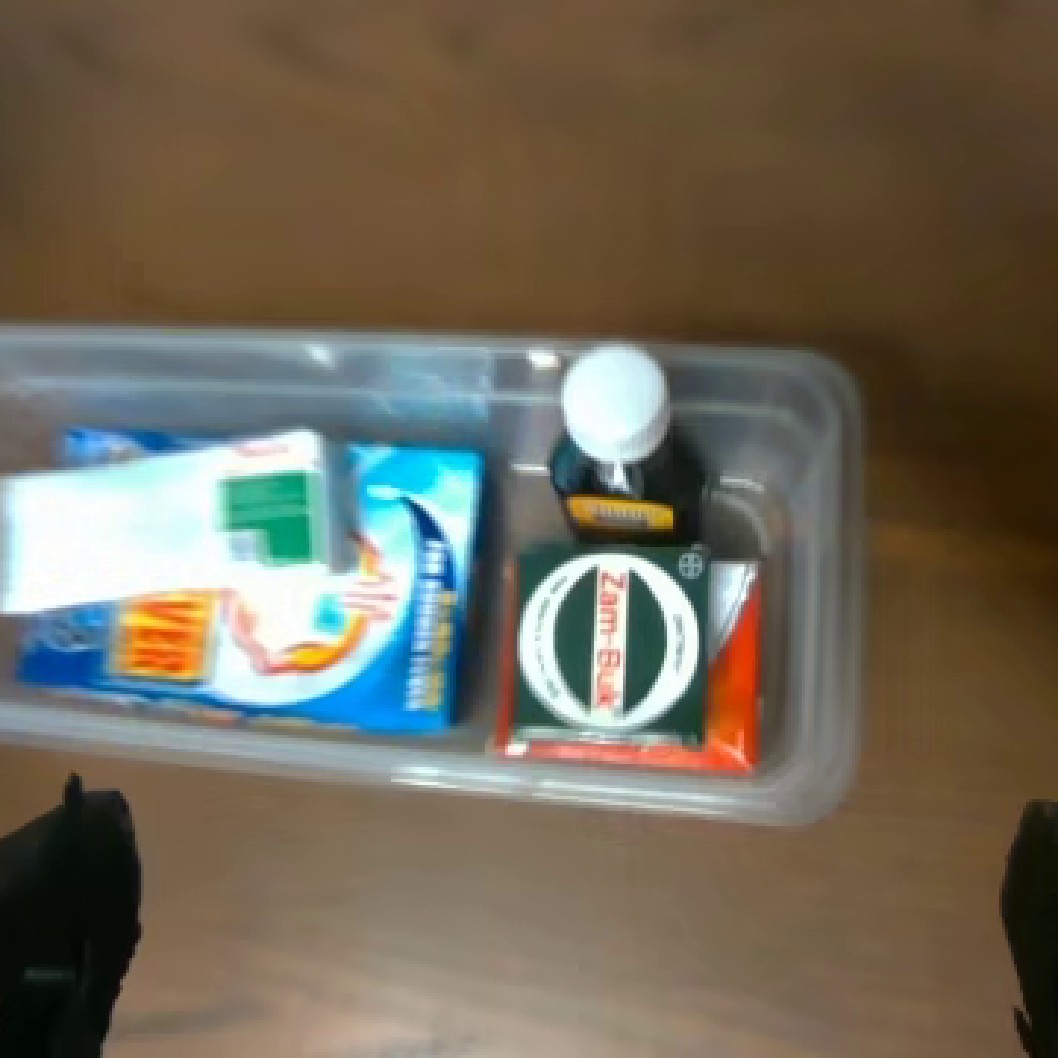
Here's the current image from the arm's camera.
Prompt: Looking at this image, is the white cap at (615,395) too wide for a gripper whose fingers open to 1 centimetre? Write 1 for yes and 0 for no.
Response: 1

Prompt: Express, in the camera's frame, the shift needed to bring the white cap at (615,395) to the location of the bottle at (627,468): left/right, up/down, forward/back.
Response: 0.5 centimetres right / 2.0 centimetres down / 1.9 centimetres forward

